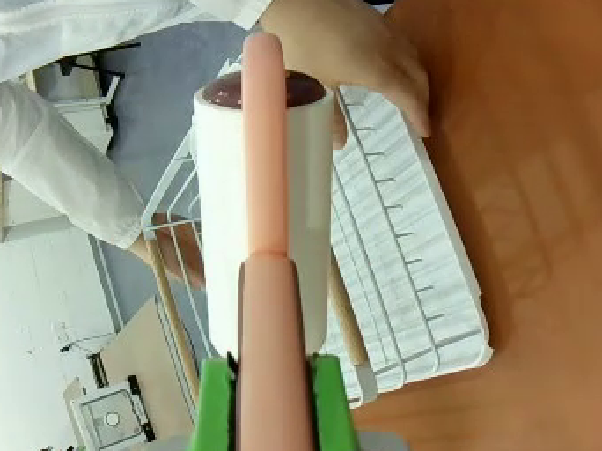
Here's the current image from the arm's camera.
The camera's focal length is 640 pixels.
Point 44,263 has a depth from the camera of 5.2 meters.
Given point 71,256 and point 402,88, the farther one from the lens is point 71,256.
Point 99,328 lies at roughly 5.3 meters from the camera.
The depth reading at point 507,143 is 0.5 meters.
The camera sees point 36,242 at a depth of 5.2 meters.
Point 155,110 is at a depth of 3.8 meters.
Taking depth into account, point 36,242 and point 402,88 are 5.3 meters apart.
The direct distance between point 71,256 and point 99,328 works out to 0.7 meters.
